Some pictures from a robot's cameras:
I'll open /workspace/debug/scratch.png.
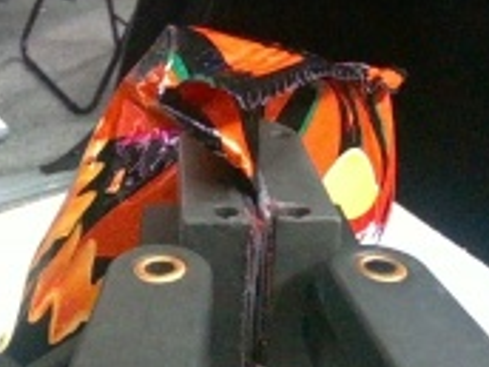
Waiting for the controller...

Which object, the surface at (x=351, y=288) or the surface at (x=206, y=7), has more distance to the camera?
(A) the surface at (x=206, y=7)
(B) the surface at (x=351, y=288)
A
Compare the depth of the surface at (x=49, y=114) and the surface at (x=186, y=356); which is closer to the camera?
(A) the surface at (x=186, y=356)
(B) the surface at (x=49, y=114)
A
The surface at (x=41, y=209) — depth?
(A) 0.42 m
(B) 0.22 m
A
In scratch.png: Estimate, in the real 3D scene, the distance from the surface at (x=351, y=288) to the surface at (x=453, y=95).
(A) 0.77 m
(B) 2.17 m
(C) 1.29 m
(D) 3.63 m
C
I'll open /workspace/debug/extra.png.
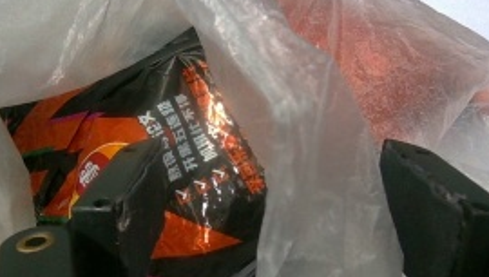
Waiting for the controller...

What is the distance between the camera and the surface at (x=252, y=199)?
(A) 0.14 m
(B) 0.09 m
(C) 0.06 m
A
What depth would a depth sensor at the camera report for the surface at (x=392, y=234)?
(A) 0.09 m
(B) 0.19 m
A
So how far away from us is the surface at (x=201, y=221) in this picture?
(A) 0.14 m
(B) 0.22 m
A
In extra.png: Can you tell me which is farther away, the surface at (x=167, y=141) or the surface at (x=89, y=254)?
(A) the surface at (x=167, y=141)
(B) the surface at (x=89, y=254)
A
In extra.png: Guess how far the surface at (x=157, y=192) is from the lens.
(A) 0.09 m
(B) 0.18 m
A
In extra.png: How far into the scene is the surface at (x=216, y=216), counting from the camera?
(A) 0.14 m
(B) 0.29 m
A
